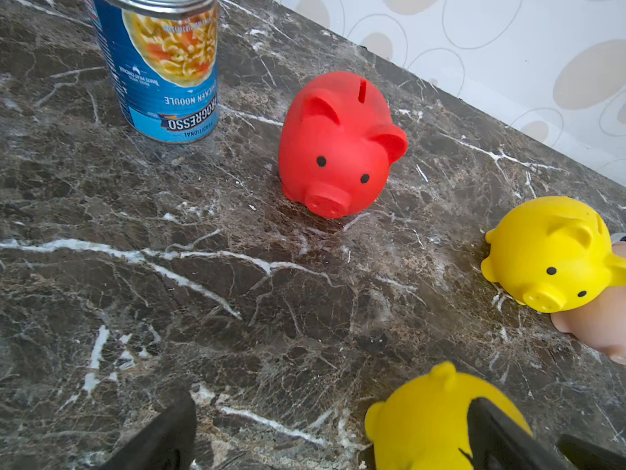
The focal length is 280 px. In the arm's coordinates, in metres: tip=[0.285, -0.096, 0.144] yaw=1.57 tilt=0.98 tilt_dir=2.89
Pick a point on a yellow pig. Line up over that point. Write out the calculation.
Yellow pig: at (554, 263)
Spot straight below the gripper: (264, 411)
Offset right in the image ≈ 0.243 m
Offset up in the image ≈ 0.112 m
Image right, in the arm's axes = (cos(yaw), sin(yaw)) = (cos(1.57), sin(1.57)) = (0.001, 1.000)
Image up, in the arm's axes = (-sin(yaw), cos(yaw)) = (-1.000, 0.001)
Move = offset right × image right + offset up × image up = 0.243 × (0.001, 1.000) + 0.112 × (-1.000, 0.001) = (-0.112, 0.243) m
New position = tip + move = (0.285, -0.096) + (-0.112, 0.243) = (0.173, 0.147) m
Distance to move = √((-0.112)² + 0.243²) = 0.268 m
Lined up before the move (within 0.02 m)? 0.268 ≥ 0.02, so no
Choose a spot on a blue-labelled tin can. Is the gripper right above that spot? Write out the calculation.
Blue-labelled tin can: at (156, 36)
Spot straight below the gripper: (264, 411)
Offset right in the image ≈ -0.106 m
Offset up in the image ≈ 0.207 m
Image right, in the arm's axes = (cos(yaw), sin(yaw)) = (cos(1.57), sin(1.57)) = (0.001, 1.000)
Image up, in the arm's axes = (-sin(yaw), cos(yaw)) = (-1.000, 0.001)
Move = offset right × image right + offset up × image up = -0.106 × (0.001, 1.000) + 0.207 × (-1.000, 0.001) = (-0.207, -0.106) m
New position = tip + move = (0.285, -0.096) + (-0.207, -0.106) = (0.078, -0.202) m
Distance to move = √((-0.207)² + (-0.106)²) = 0.233 m
Lined up (within 0.02 m)? 0.233 ≥ 0.02, so no
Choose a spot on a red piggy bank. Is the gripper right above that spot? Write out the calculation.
Red piggy bank: at (342, 143)
Spot straight below the gripper: (264, 411)
Offset right in the image ≈ 0.026 m
Offset up in the image ≈ 0.164 m
Image right, in the arm's axes = (cos(yaw), sin(yaw)) = (cos(1.57), sin(1.57)) = (0.001, 1.000)
Image up, in the arm's axes = (-sin(yaw), cos(yaw)) = (-1.000, 0.001)
Move = offset right × image right + offset up × image up = 0.026 × (0.001, 1.000) + 0.164 × (-1.000, 0.001) = (-0.164, 0.026) m
New position = tip + move = (0.285, -0.096) + (-0.164, 0.026) = (0.121, -0.070) m
Distance to move = √((-0.164)² + 0.026²) = 0.166 m
Lined up (within 0.02 m)? 0.166 ≥ 0.02, so no
